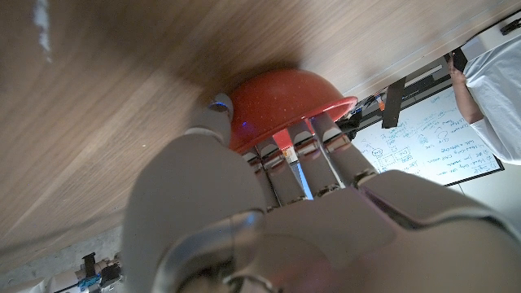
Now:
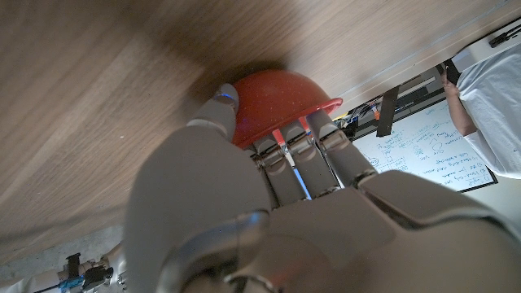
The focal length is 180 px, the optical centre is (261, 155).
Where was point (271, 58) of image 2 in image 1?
[288, 64]
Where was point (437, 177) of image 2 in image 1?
[442, 166]
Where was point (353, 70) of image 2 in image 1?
[364, 67]
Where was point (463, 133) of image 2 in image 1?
[469, 121]
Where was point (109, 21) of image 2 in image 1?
[147, 47]
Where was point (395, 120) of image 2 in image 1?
[400, 110]
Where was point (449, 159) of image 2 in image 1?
[455, 147]
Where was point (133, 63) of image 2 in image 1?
[163, 80]
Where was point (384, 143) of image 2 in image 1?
[388, 133]
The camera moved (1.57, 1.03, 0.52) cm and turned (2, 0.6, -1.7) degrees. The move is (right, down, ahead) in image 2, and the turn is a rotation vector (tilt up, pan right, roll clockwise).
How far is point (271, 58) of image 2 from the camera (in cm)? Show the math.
Same point in image 1: (288, 64)
Lens distortion: small, but non-square pixels can throw off triangulation
Estimated depth ≈ 16.1 cm
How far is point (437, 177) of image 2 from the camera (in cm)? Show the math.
Same point in image 1: (442, 166)
Lens distortion: small
Without the rotation = (442, 166) rotated by (-2, -0.6, 1.7) degrees = (438, 177)
Disparity in x = 438 − 437 = 1 px, too small to triangulate
Estimated depth ≈ 168.3 cm
